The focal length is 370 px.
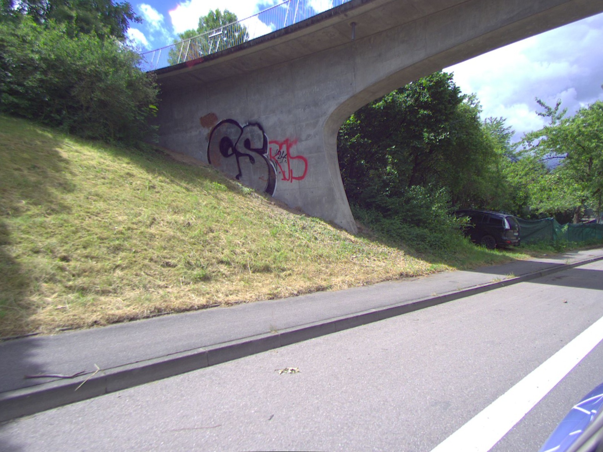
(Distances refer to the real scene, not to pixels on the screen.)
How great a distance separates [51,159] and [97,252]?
411 centimetres

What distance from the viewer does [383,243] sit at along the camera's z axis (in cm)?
1268

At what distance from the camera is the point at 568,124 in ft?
70.0

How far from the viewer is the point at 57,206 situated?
683 centimetres

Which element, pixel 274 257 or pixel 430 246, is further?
pixel 430 246

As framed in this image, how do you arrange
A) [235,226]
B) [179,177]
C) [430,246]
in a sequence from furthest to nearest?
[430,246], [179,177], [235,226]

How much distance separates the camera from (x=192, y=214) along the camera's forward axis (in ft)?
30.1

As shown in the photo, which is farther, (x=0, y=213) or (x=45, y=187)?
(x=45, y=187)

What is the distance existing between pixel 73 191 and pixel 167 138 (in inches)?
483

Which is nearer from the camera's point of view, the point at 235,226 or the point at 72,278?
the point at 72,278

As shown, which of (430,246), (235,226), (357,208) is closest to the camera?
(235,226)

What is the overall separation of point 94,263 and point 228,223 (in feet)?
13.9

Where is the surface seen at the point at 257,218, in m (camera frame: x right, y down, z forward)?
(-1.37, -0.23, 11.66)

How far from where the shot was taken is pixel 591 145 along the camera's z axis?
21617mm

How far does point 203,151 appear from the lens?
17.9 meters

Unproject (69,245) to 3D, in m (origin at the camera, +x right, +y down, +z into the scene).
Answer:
(-3.77, 0.31, 5.93)

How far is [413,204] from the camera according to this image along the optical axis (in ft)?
53.3

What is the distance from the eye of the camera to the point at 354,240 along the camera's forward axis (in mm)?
12290

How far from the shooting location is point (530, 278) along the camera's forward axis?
10.3 meters

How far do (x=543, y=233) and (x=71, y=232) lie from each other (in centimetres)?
2001

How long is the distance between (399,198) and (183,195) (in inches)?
375

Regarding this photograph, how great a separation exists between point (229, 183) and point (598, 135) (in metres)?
20.9

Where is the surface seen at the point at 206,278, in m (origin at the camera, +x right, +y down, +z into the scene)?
(-1.74, 0.91, 6.76)
